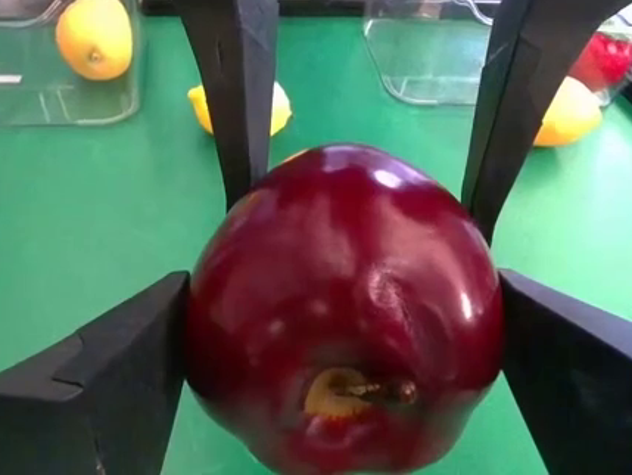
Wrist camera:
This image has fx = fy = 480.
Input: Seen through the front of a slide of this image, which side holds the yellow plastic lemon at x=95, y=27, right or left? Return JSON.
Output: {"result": "left"}
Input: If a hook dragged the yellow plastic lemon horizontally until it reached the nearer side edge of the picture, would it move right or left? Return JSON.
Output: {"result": "left"}
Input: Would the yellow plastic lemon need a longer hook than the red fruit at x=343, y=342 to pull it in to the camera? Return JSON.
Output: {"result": "yes"}
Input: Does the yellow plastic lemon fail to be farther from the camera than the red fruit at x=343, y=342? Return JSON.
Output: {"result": "no"}
